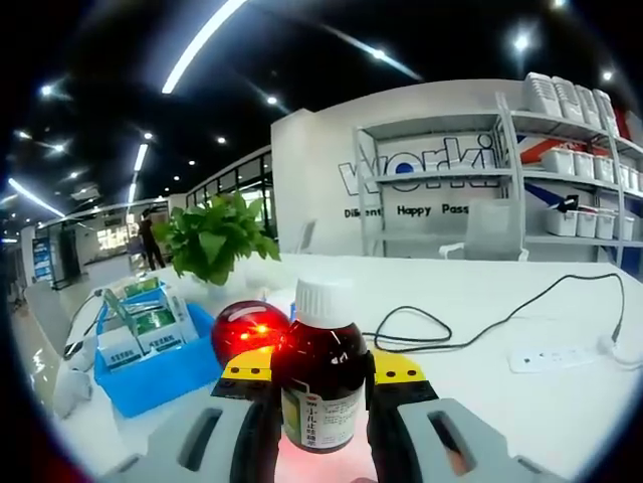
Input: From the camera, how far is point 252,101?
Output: The camera is 95.7in from point 252,101.
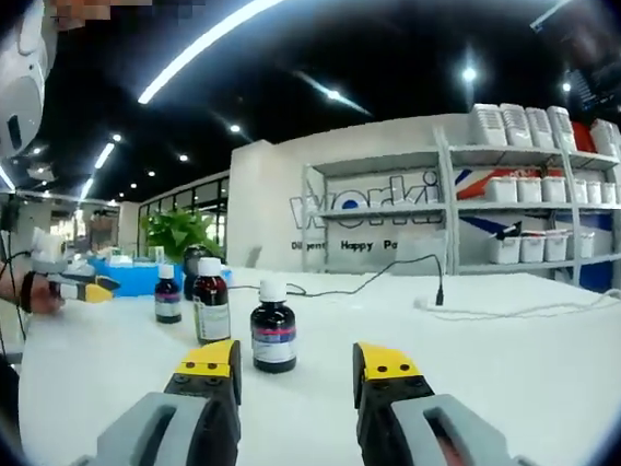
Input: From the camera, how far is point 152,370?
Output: The camera is 6.3in from point 152,370.
